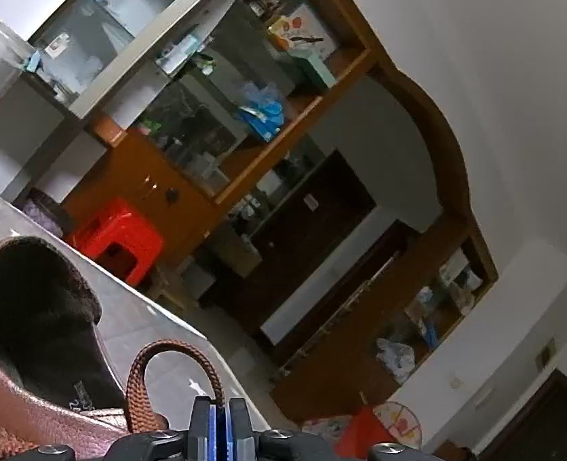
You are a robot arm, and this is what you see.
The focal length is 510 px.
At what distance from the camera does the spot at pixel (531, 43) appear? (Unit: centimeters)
258 cm
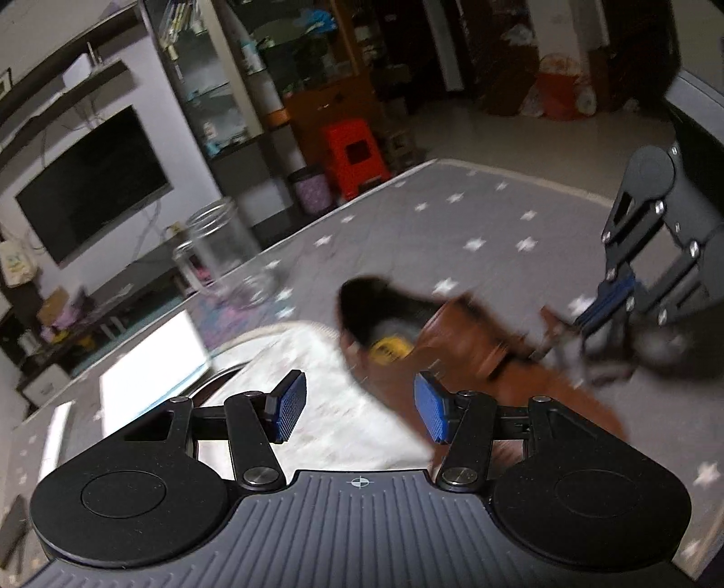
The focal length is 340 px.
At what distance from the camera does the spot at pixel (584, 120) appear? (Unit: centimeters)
260 cm
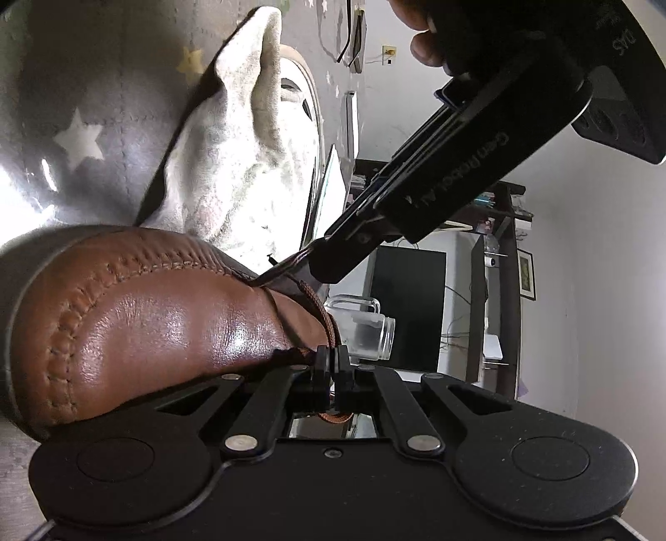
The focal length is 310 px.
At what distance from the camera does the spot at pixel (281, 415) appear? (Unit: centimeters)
7 cm
